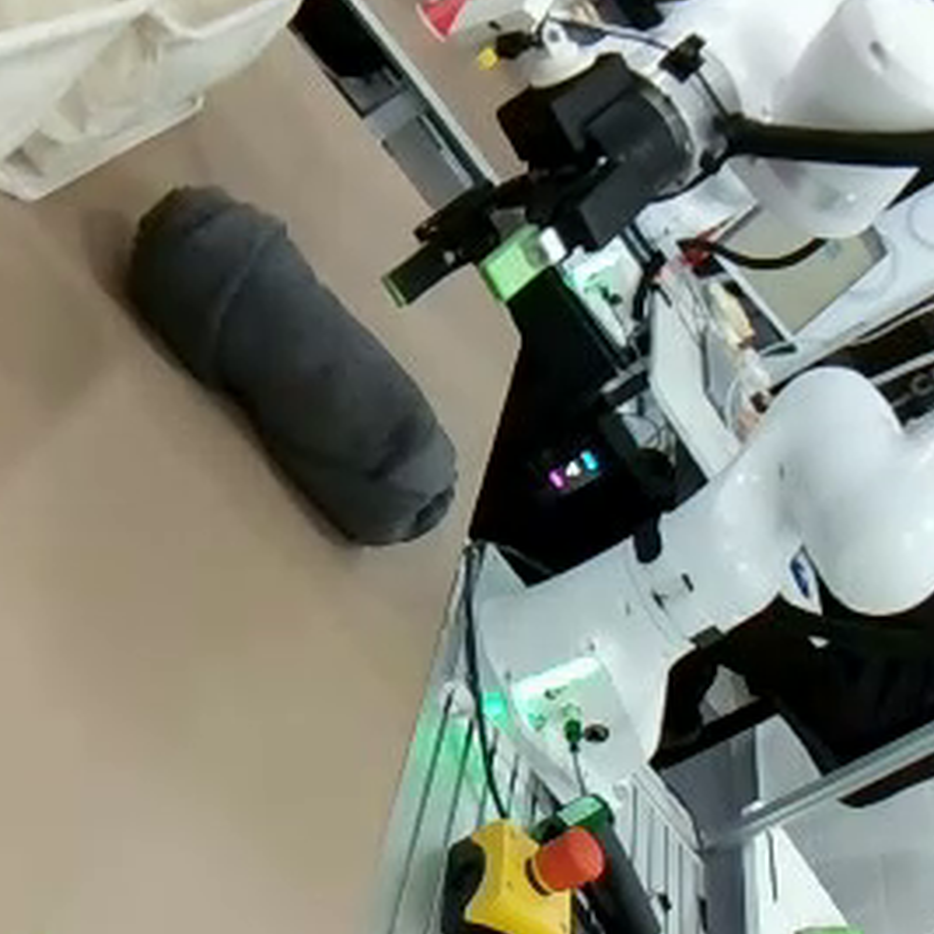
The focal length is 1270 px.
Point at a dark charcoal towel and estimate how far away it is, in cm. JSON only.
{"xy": [225, 288], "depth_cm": 58.1}
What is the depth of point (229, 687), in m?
0.521
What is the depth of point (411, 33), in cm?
197.3
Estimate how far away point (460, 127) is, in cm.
194.6
